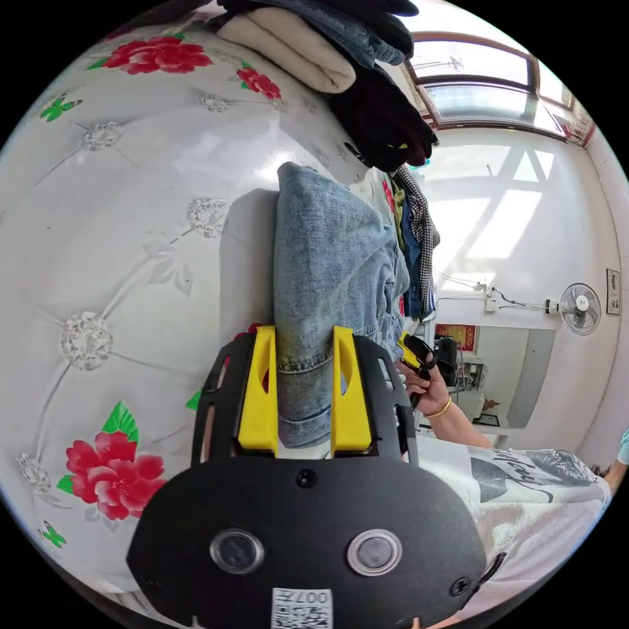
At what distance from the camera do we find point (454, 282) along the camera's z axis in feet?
5.21

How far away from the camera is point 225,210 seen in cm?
13.1

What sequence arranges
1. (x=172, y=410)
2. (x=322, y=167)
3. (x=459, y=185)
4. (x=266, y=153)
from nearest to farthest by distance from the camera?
(x=172, y=410), (x=266, y=153), (x=322, y=167), (x=459, y=185)

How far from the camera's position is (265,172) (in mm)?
163

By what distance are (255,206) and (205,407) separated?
160mm

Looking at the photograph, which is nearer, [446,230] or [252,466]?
[252,466]

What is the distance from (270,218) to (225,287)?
8.2 centimetres

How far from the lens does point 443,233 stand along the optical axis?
1547mm

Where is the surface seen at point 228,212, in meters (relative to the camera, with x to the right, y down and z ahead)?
(-0.066, -0.081, 0.133)

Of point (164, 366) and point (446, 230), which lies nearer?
point (164, 366)

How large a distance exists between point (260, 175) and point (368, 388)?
0.653ft

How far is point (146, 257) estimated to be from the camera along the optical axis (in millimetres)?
87

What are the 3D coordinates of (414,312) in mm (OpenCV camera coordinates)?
(446, -13, 805)

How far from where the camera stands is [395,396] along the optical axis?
0.255 feet

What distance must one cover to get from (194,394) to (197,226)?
114 mm

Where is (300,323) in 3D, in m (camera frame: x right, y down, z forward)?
(-0.008, 0.006, 0.120)

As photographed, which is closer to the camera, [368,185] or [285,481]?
[285,481]

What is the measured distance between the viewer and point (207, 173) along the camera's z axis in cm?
11.6

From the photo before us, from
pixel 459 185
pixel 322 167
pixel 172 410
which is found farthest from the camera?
pixel 459 185

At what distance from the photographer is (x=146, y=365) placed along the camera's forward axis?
0.08m

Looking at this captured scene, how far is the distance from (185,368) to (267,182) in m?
0.18

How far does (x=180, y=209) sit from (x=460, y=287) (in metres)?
2.10

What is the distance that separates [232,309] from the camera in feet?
0.45
